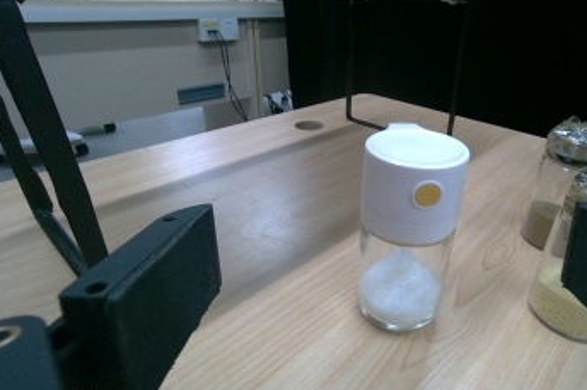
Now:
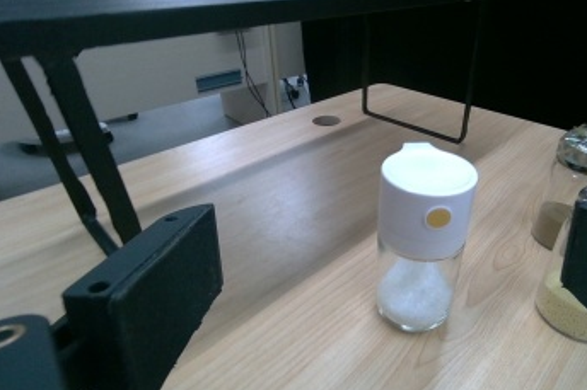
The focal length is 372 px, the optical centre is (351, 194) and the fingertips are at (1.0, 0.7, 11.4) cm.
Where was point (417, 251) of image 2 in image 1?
[404, 234]
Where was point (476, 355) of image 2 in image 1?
[468, 356]
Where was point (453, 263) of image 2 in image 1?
[442, 253]
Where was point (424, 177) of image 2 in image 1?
[411, 151]
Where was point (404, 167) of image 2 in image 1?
[390, 142]
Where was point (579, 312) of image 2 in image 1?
[575, 311]
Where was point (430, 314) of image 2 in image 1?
[418, 310]
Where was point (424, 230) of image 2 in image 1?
[411, 209]
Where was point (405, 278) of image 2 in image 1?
[390, 273]
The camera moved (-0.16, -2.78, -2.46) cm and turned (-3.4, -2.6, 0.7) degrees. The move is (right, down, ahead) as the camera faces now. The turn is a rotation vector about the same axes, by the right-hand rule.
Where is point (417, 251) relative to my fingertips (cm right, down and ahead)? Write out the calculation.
In image 1: (404, 234)
Lens distortion: small
Without the rotation = (404, 234) rotated by (3.4, 2.6, -0.7) degrees = (421, 211)
Parallax in y = 211 - 251 = -40 px
Pixels from centre = 211 - 194 = 17 px
Depth = (focal length · move down - pixels from centre · move ahead) / parallax = (372 · (-2.78) - 17 · (-2.46)) / (-40) = (-1034.16 - (-41.82)) / (-40) = -992.34 / (-40) = 24.8 cm
Right of the camera = (x - centre x) · depth / focal length = (417 - 351) · 24.8 / 372 = 4.4 cm
Down from the camera = (y - centre y) · depth / focal length = (251 - 194) · 24.8 / 372 = 3.8 cm
From the fingertips = (right, down, depth) - fingertips = (4.4, 3.8, 24.8) - (1.0, 0.7, 11.4) = (3.4, 3.1, 13.4) cm
Between the fingers? no
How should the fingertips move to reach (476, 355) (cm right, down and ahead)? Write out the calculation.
In image 1: (468, 356)
Lens distortion: small
Without the rotation = (468, 356) rotated by (3.4, 2.6, -0.7) degrees = (486, 331)
Parallax in y = 331 - 355 = -24 px
Pixels from centre = 331 - 194 = 137 px
Depth = (focal length · move down - pixels from centre · move ahead) / parallax = (372 · (-2.78) - 137 · (-2.46)) / (-24) = (-1034.16 - (-337.02)) / (-24) = -697.14 / (-24) = 29.0 cm
Right of the camera = (x - centre x) · depth / focal length = (476 - 351) · 29.0 / 372 = 9.7 cm
Down from the camera = (y - centre y) · depth / focal length = (355 - 194) · 29.0 / 372 = 12.6 cm
From the fingertips = (right, down, depth) - fingertips = (9.7, 12.6, 29.0) - (1.0, 0.7, 11.4) = (8.7, 11.9, 17.6) cm
Between the fingers? no
